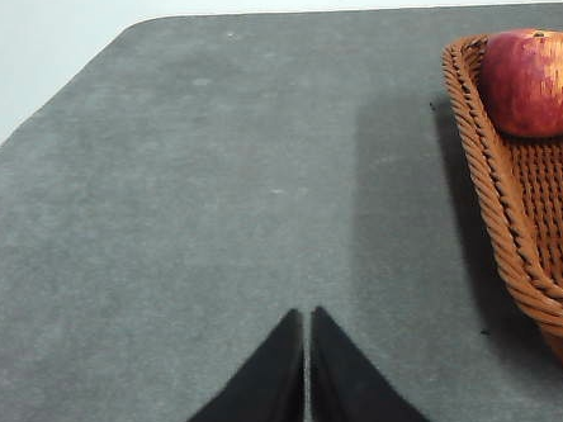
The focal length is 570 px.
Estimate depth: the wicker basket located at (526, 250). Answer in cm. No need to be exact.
About 22cm.
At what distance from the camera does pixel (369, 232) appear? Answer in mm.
The camera is 331mm from pixel (369, 232).
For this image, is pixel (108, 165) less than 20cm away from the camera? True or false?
false
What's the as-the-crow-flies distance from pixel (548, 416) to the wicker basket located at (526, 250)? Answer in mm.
Best guess: 68mm.
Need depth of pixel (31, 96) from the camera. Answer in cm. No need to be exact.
Roughly 80cm.
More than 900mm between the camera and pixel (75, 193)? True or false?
false
